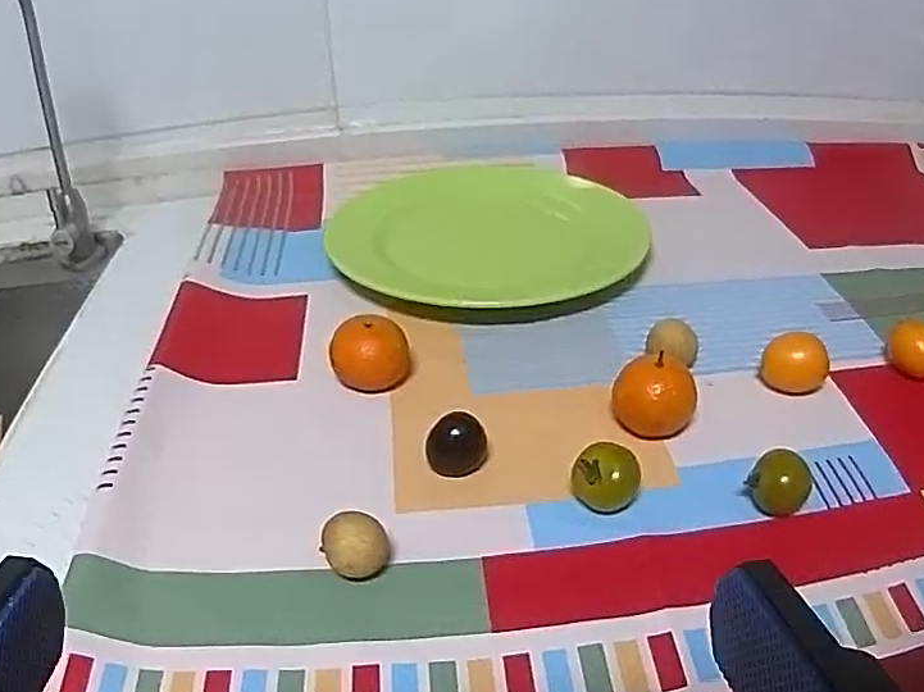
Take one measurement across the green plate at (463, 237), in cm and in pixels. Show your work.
Actual size ≈ 21.7 cm
Edge pixels: (324, 237), (650, 237)
Size in pixels = 650 - 324 = 326 px
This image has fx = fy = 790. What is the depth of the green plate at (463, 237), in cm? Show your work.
Distance from the camera = focal length × actual size / size in pixels = 790 × 21.7 / 326 = 52.6 cm
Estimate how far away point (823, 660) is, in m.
0.08
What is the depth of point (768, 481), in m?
0.29
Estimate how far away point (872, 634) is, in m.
0.24
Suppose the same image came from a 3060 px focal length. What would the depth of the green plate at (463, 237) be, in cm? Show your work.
Distance from the camera = focal length × actual size / size in pixels = 3060 × 21.7 / 326 = 203.7 cm
